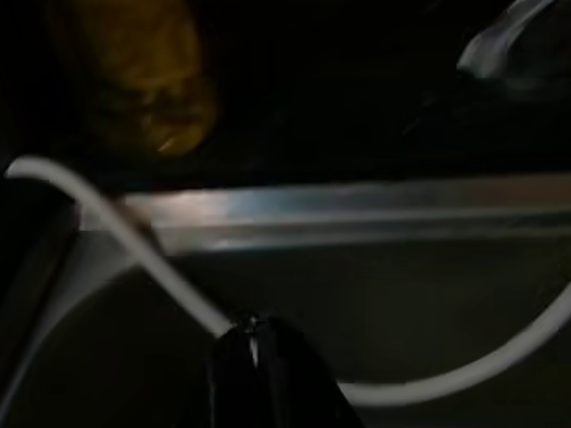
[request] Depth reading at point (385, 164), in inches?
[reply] The estimated depth of point (385, 164) from the camera is 12.8 inches.
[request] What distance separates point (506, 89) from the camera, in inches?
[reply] Relative to the camera, point (506, 89) sits at a depth of 13.2 inches.
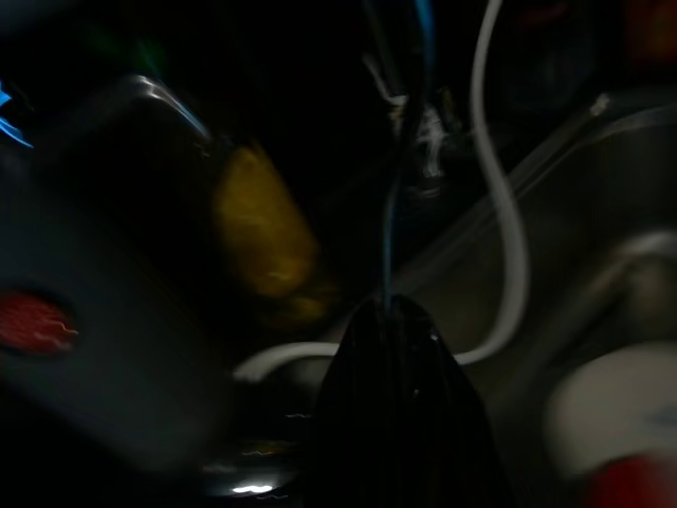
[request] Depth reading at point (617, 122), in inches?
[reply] The estimated depth of point (617, 122) from the camera is 19.8 inches.
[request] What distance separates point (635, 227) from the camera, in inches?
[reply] Relative to the camera, point (635, 227) sits at a depth of 20.7 inches.
